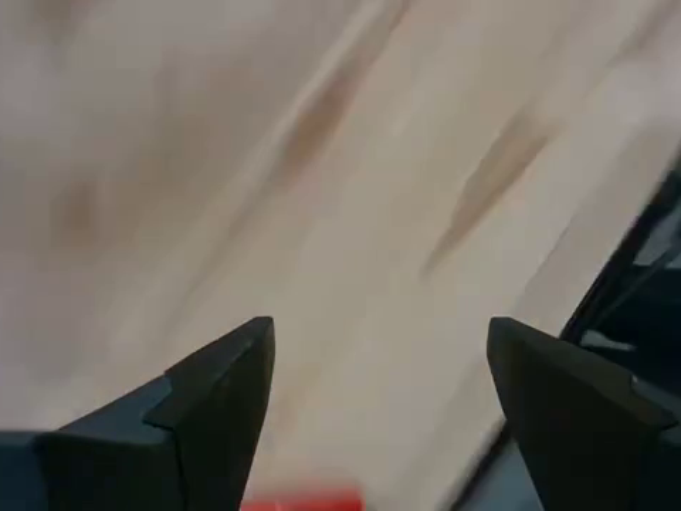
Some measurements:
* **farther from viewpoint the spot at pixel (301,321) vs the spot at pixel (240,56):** The spot at pixel (301,321).
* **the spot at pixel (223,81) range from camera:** 19.6 centimetres.
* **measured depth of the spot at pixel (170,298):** 21.0 centimetres.
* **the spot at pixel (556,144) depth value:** 28.1 centimetres.
